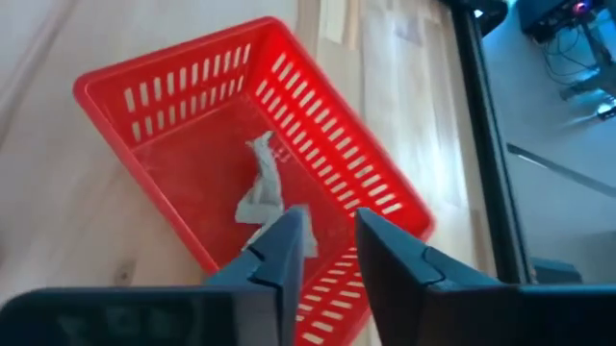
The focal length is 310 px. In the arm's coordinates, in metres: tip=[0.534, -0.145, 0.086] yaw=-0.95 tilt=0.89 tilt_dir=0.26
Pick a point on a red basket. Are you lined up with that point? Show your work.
Red basket: at (189, 100)
Where the gripper would land, going straight down: (262, 263)
Offset right in the picture ≈ -0.056 m
Offset up in the picture ≈ 0.081 m
Picture right, in the arm's axes = (cos(yaw), sin(yaw)) = (cos(-0.95), sin(-0.95)) = (0.582, -0.813)
Picture up, in the arm's axes = (-sin(yaw), cos(yaw)) = (0.813, 0.582)
Move = offset right · picture right + offset up · picture up = -0.056 · (0.582, -0.813) + 0.081 · (0.813, 0.582) = (0.033, 0.093) m
Target = tip + move = (0.534, -0.145) + (0.033, 0.093) = (0.567, -0.052) m
Length of the move = √(0.033² + 0.093²) = 0.099 m
Lined up (within 0.02 m)? 0.099 ≥ 0.02, so no
